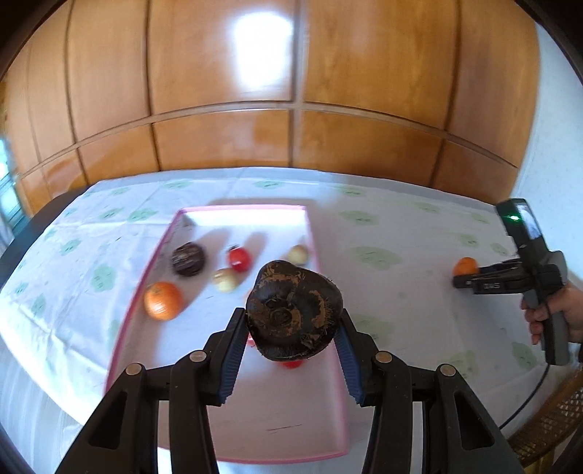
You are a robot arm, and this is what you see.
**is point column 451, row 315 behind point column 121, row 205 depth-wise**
no

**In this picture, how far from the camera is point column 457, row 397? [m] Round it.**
0.05

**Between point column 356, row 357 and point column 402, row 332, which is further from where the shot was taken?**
point column 402, row 332

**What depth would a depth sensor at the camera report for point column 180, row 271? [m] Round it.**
0.23

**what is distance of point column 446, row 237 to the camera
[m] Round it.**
0.35

